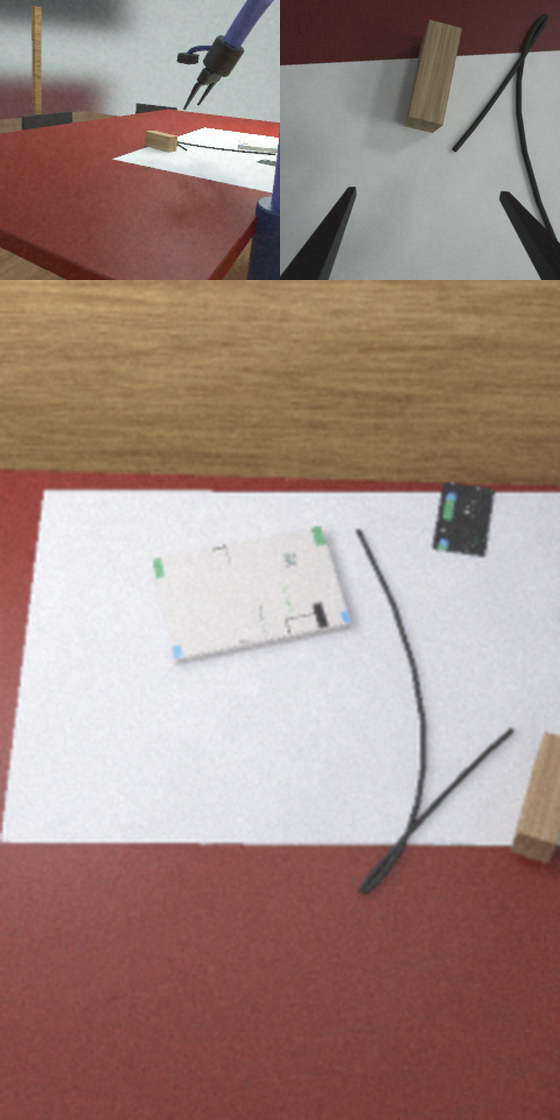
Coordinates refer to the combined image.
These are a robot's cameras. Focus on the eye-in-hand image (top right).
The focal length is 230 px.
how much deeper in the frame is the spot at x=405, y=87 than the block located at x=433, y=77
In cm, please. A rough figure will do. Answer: 4
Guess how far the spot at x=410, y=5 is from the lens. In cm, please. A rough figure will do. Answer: 27
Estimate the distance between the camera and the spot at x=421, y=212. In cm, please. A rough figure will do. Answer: 24
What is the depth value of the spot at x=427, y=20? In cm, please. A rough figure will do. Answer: 27
